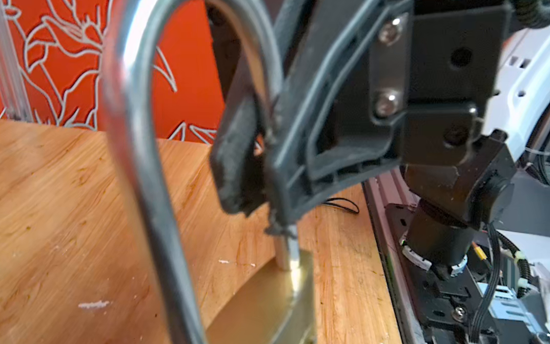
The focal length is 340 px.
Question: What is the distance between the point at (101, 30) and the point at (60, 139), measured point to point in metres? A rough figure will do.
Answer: 0.21

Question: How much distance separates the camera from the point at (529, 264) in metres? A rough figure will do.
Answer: 0.43

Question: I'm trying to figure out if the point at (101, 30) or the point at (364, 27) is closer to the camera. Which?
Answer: point at (364, 27)

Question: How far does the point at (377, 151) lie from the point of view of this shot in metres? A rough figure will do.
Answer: 0.12

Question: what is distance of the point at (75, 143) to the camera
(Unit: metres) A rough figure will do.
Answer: 0.59

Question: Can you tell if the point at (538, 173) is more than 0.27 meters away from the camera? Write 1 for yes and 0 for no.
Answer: 1

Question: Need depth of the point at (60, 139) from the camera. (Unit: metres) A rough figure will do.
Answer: 0.60

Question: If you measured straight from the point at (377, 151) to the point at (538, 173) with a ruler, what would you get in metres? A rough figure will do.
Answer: 0.68

